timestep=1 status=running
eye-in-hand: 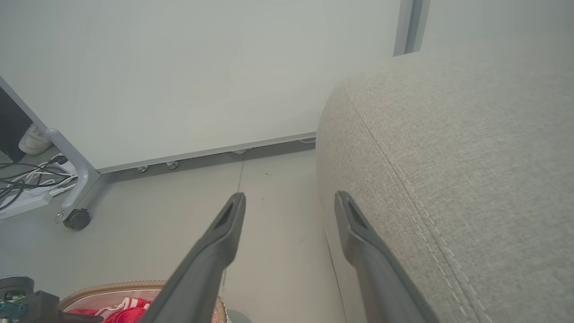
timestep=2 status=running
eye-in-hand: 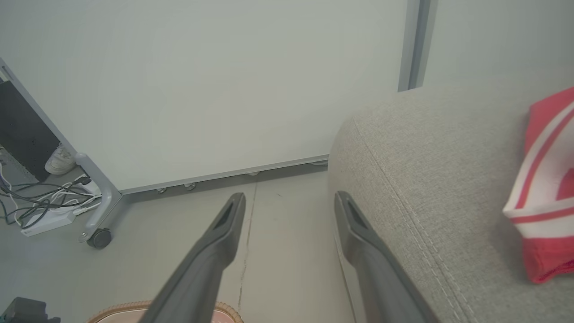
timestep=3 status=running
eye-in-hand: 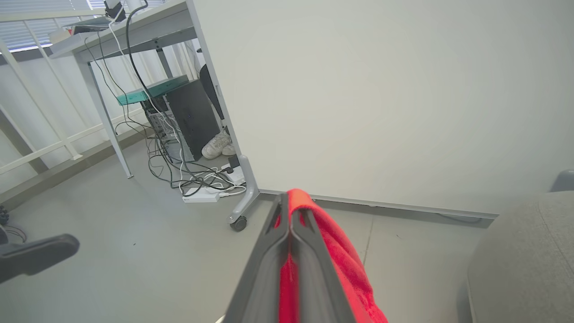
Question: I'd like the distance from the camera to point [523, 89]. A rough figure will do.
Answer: 448 millimeters.

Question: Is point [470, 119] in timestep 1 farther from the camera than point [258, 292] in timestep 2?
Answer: No.

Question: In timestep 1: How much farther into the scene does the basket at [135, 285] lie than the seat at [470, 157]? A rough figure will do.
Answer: 186 millimeters.

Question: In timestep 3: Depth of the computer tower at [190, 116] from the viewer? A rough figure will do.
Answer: 1523 millimeters.

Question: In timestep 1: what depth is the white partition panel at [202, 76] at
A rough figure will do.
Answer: 541 millimeters.

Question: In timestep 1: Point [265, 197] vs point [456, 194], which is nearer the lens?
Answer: Point [456, 194].

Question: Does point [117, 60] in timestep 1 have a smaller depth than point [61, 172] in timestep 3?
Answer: Yes.

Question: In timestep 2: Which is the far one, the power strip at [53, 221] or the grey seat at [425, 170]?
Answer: The power strip.

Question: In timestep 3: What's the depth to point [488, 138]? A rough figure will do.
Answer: 526 millimeters.

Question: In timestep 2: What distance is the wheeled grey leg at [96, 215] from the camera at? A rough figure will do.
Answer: 680 millimeters.

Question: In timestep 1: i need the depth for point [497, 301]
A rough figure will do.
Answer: 94 millimeters.

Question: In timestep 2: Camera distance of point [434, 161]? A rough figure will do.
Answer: 198 millimeters.

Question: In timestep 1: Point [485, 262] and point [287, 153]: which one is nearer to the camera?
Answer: Point [485, 262].

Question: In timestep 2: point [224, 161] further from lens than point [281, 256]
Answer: Yes.

